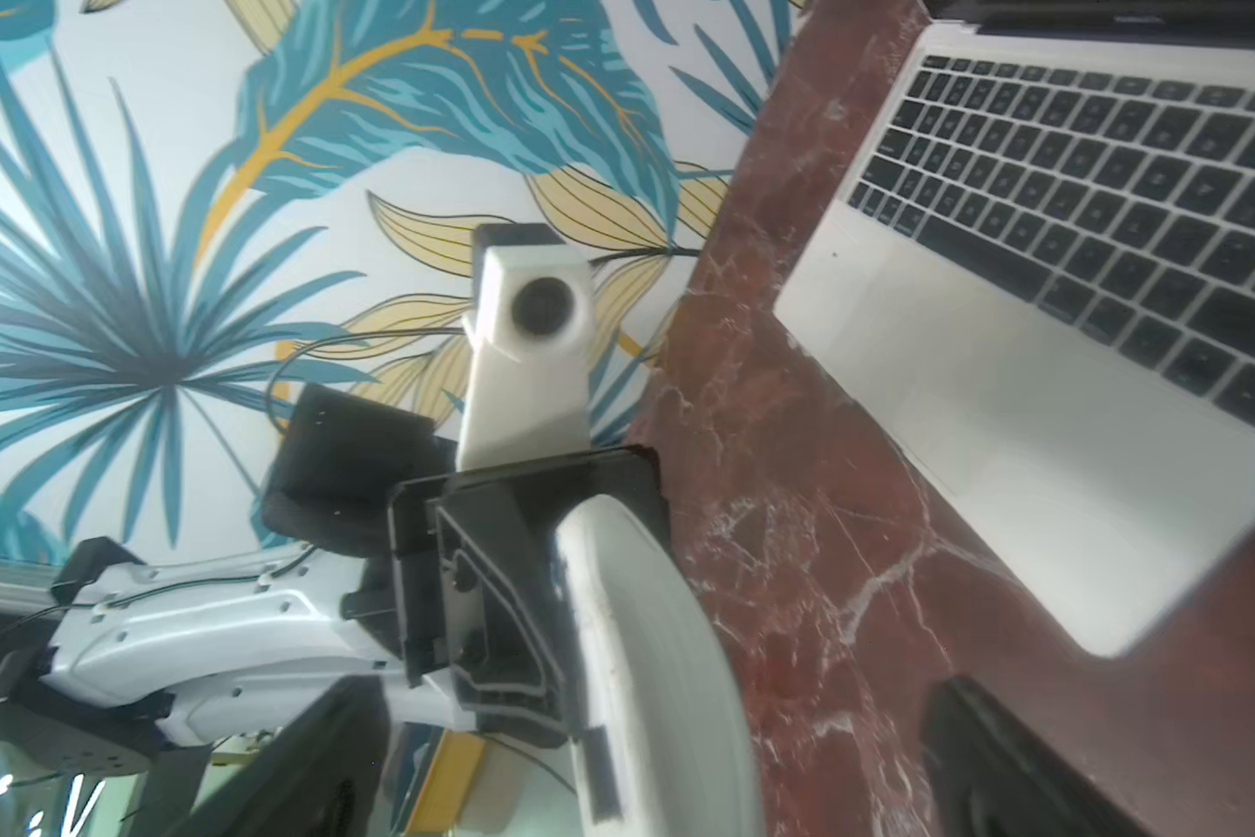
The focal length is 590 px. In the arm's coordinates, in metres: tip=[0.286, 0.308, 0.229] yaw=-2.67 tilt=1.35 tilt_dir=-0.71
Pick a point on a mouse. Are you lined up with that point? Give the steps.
Mouse: at (652, 670)
Going straight down, the gripper lands at: (1252, 790)
Error right in the picture ~ -0.018 m
Error up in the picture ~ 0.009 m
Picture right, in the arm's axes = (cos(yaw), sin(yaw)) = (cos(-2.67), sin(-2.67)) = (-0.891, -0.454)
Picture up, in the arm's axes = (-sin(yaw), cos(yaw)) = (0.454, -0.891)
Move = error right * picture right + error up * picture up = -0.018 * (-0.891, -0.454) + 0.009 * (0.454, -0.891) = (0.020, 0.000) m
Goal = tip + move = (0.286, 0.308) + (0.020, 0.000) = (0.306, 0.308) m
Length of the move = sqrt(0.020**2 + 0.000**2) = 0.02000 m
Lined up (within 0.02 m)? 0.02000 >= 0.02, so no
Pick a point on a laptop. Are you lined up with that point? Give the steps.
Laptop: at (1140, 262)
Going straight down, the gripper lands at: (1252, 790)
Error right in the picture ~ 0.053 m (measured parallel to the ground, though from here the point appears left of the landing spot)
Error up in the picture ~ 0.167 m
Picture right, in the arm's axes = (cos(yaw), sin(yaw)) = (cos(-2.67), sin(-2.67)) = (-0.891, -0.454)
Picture up, in the arm's axes = (-sin(yaw), cos(yaw)) = (0.454, -0.891)
Move = error right * picture right + error up * picture up = 0.053 * (-0.891, -0.454) + 0.167 * (0.454, -0.891) = (0.029, -0.173) m
Goal = tip + move = (0.286, 0.308) + (0.029, -0.173) = (0.315, 0.135) m
Length of the move = sqrt(0.029**2 + (-0.173)**2) = 0.175 m
Lined up (within 0.02 m)? 0.175 >= 0.02, so no
